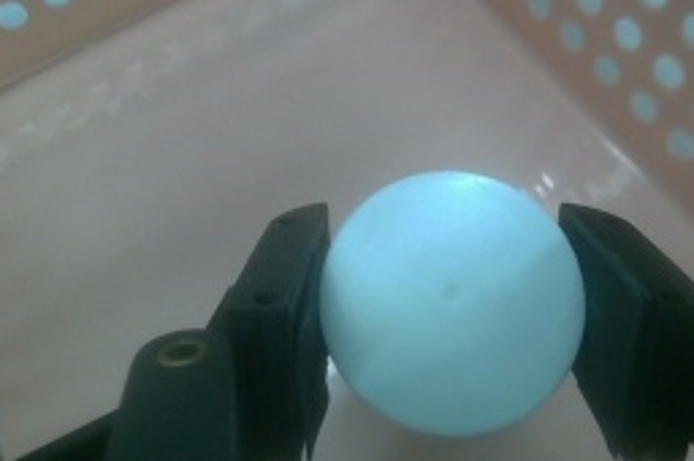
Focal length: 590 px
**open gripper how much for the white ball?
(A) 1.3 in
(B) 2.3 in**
A

